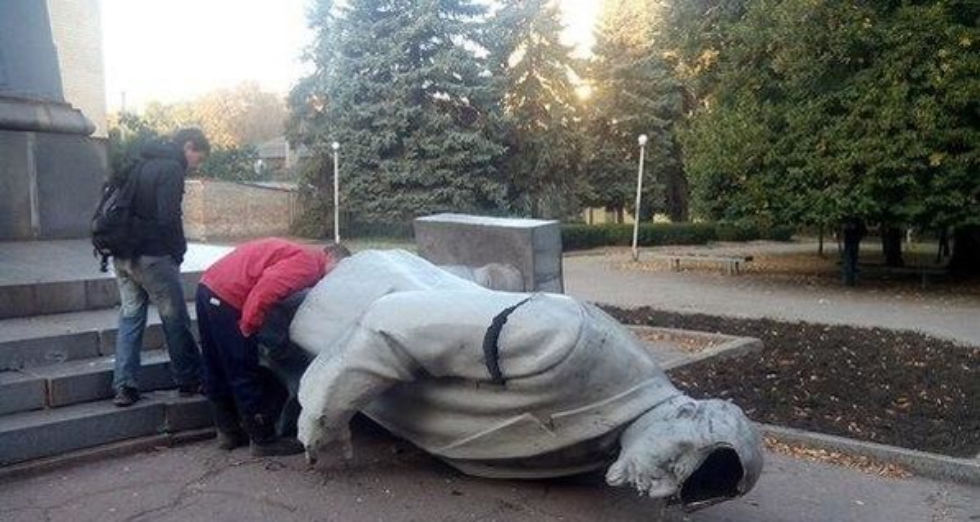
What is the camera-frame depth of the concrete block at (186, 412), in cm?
484.0
